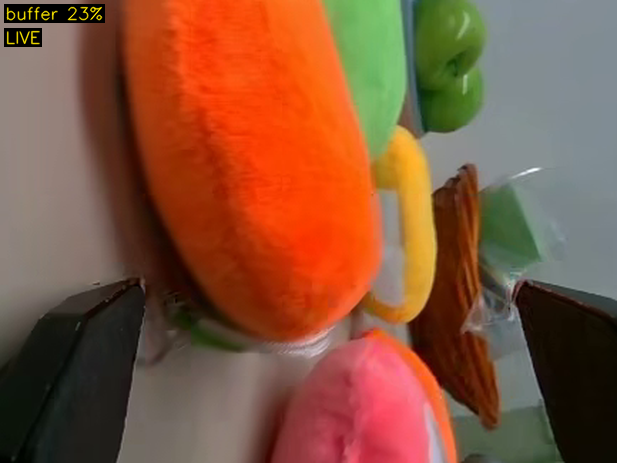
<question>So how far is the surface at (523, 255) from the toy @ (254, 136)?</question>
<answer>~0.428 meters</answer>
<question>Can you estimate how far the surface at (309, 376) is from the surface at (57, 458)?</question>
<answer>~0.108 meters</answer>
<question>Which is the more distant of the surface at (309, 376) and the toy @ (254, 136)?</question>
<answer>the surface at (309, 376)</answer>
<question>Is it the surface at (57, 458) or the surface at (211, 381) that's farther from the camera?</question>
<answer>the surface at (211, 381)</answer>
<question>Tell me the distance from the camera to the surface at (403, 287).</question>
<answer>~0.289 meters</answer>
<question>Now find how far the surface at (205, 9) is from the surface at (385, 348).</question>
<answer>~0.111 meters</answer>
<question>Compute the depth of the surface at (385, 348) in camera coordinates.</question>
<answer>~0.170 meters</answer>
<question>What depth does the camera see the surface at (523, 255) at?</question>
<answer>~0.481 meters</answer>
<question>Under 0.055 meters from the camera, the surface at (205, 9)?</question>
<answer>nope</answer>
